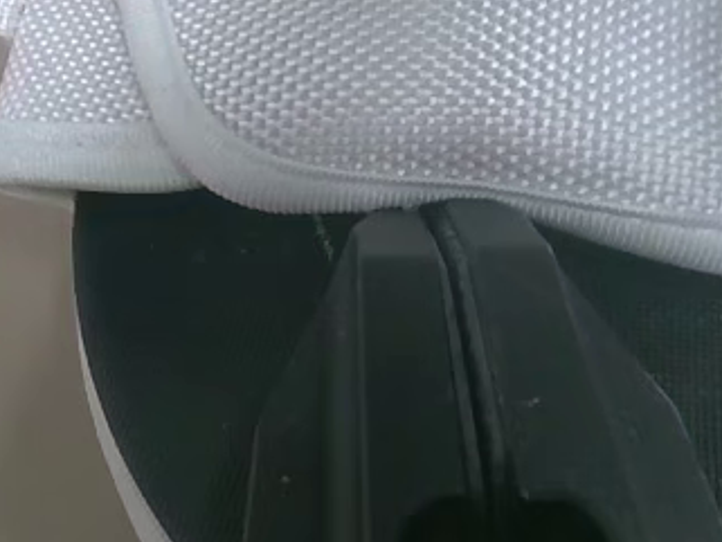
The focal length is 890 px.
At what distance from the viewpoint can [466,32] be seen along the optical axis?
0.093 metres

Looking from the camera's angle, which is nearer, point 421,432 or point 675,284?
point 421,432

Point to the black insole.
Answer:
[689, 394]

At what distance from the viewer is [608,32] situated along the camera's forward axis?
0.093 metres

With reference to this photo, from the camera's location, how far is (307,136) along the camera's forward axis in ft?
0.305

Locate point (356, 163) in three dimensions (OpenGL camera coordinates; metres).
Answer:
(0.000, 0.011, -0.092)

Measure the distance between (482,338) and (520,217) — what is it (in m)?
0.025

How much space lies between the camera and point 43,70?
0.356ft

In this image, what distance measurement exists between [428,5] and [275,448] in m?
0.053

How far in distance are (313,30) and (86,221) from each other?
3.6 cm

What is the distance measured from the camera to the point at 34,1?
11.3cm

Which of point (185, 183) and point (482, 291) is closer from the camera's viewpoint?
point (482, 291)

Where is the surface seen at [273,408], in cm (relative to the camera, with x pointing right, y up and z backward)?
(-0.7, -1.1, -7.0)

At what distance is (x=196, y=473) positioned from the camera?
3.72 inches

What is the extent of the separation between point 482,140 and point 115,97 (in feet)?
0.147

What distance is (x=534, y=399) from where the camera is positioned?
0.061 m

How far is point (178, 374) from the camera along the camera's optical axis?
99 millimetres
